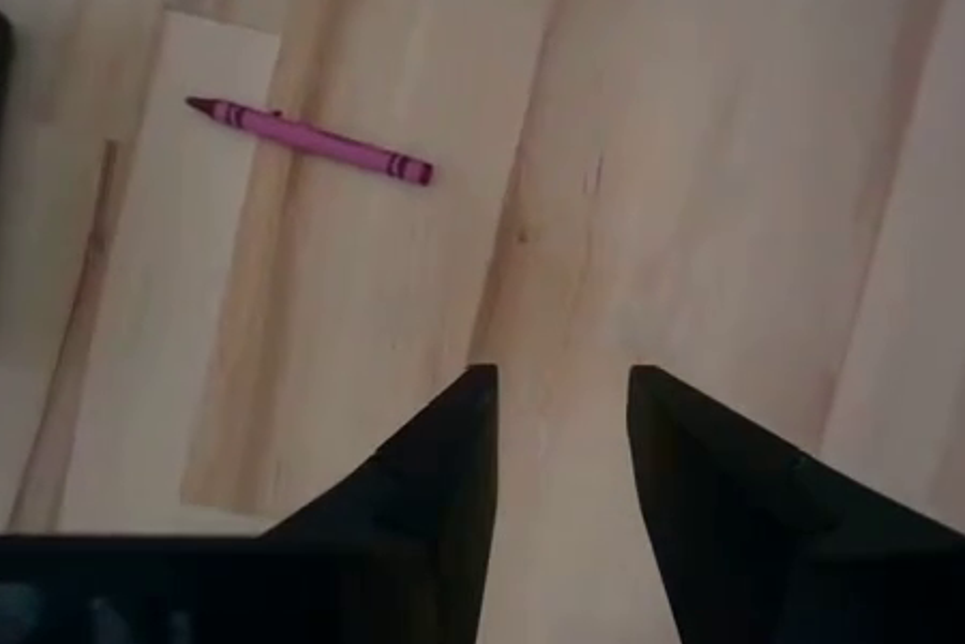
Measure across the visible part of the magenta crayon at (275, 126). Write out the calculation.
True size ≈ 9.1 cm
Opposite edges: (190, 98), (430, 179)
Apparent size = sqrt((430 - 190)^2 + (179 - 98)^2) = 253 px
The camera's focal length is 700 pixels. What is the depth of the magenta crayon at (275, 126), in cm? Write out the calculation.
Depth = focal length * true size / apparent size = 700 * 9.1 / 253 = 25.2 cm
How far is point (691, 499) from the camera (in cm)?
8.0
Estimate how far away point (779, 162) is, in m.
0.256
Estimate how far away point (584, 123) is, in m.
0.254
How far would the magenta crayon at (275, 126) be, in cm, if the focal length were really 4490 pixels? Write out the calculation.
Depth = focal length * true size / apparent size = 4490 * 9.1 / 253 = 161.5 cm
